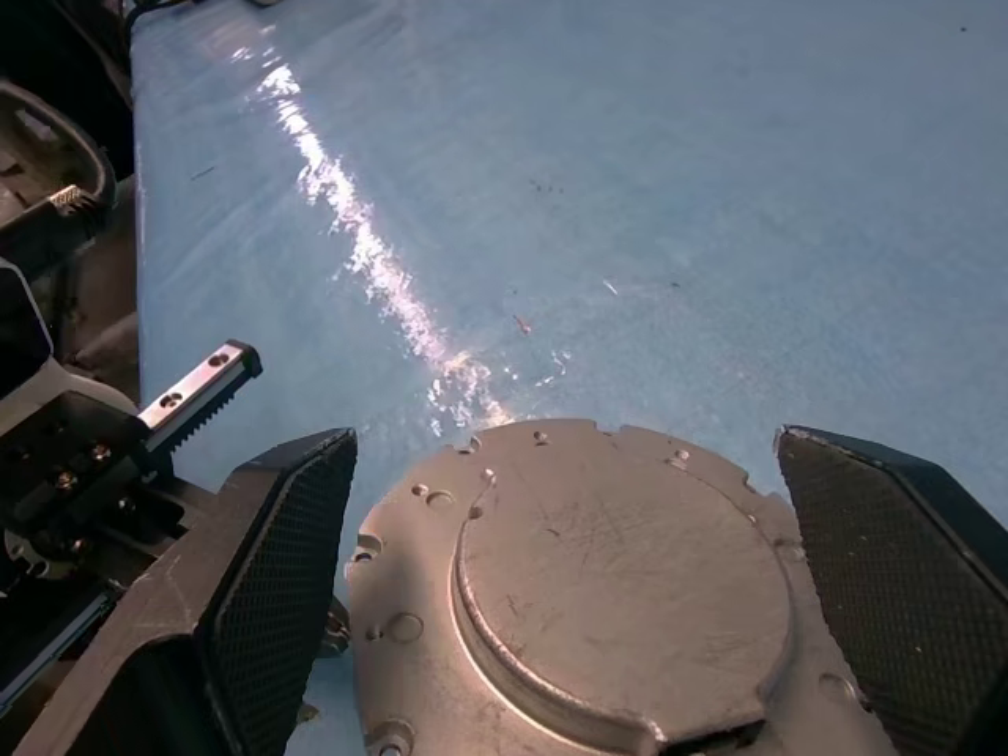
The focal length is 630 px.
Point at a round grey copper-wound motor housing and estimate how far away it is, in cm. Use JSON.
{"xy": [572, 589], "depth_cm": 8.7}
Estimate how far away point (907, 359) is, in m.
0.20
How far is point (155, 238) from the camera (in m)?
0.39
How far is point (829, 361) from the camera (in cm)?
20.7
